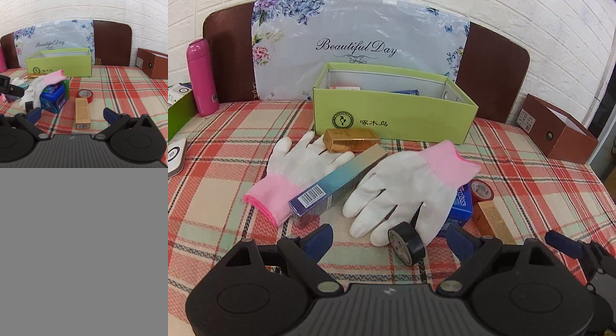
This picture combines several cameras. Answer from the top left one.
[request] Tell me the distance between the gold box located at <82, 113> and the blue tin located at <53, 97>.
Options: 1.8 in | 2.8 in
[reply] 2.8 in
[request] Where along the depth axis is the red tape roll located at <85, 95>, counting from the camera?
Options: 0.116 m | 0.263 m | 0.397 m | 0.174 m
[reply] 0.263 m
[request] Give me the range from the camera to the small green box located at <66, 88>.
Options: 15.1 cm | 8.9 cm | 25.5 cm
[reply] 25.5 cm
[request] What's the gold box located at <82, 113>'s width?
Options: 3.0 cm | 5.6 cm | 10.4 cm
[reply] 3.0 cm
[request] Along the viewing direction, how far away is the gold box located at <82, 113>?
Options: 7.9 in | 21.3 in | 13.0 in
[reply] 7.9 in
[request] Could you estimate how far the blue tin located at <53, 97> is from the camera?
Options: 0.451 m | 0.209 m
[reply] 0.209 m
